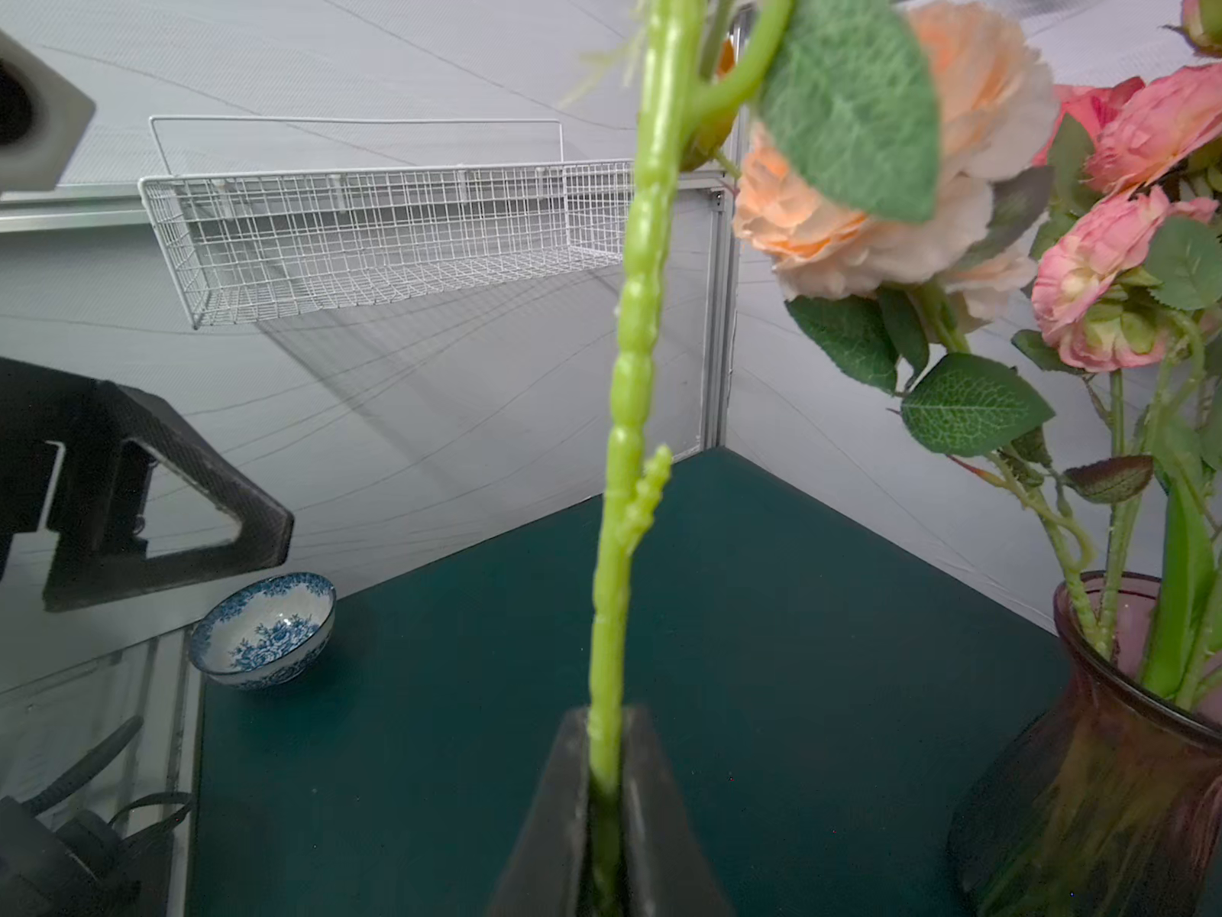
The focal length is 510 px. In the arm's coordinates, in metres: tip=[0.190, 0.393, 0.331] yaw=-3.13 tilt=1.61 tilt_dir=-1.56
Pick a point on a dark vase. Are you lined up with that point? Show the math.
Dark vase: at (1086, 826)
Spot straight below the gripper: (598, 737)
Gap right in the picture ≈ 0.250 m
Gap up in the picture ≈ 0.096 m, after correcting for the viewing angle (in raw pixels, the point is below the landing spot)
Picture right, in the arm's axes = (cos(yaw), sin(yaw)) = (cos(-3.13), sin(-3.13)) = (-1.000, -0.012)
Picture up, in the arm's axes = (-sin(yaw), cos(yaw)) = (0.012, -1.000)
Move = gap right × picture right + gap up × picture up = 0.250 × (-1.000, -0.012) + 0.096 × (0.012, -1.000) = (-0.249, -0.099) m
Goal = tip + move = (0.190, 0.393) + (-0.249, -0.099) = (-0.059, 0.294) m
Distance to move = √((-0.249)² + (-0.099)²) = 0.268 m
Lined up (within 0.02 m)? 0.268 ≥ 0.02, so no
